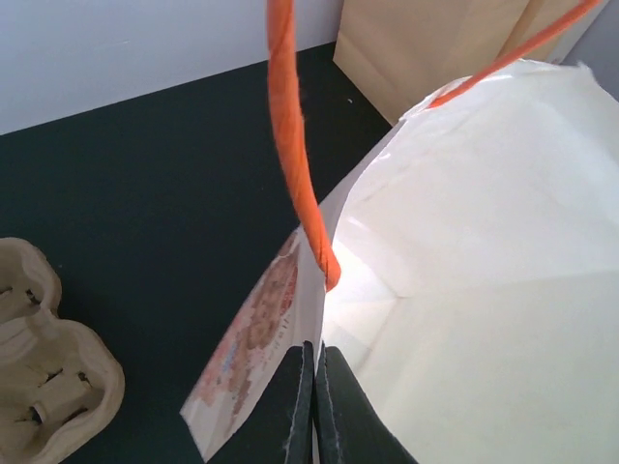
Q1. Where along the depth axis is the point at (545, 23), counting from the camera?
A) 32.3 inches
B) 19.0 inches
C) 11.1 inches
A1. B

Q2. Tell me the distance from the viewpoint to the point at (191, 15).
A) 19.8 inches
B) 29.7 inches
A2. A

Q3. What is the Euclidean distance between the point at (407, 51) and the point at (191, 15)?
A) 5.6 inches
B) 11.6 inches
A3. B

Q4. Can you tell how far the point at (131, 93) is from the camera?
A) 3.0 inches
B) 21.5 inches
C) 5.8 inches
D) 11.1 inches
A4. B

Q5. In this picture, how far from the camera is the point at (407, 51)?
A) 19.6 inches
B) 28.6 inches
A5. A

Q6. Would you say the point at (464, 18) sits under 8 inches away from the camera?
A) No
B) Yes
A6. A

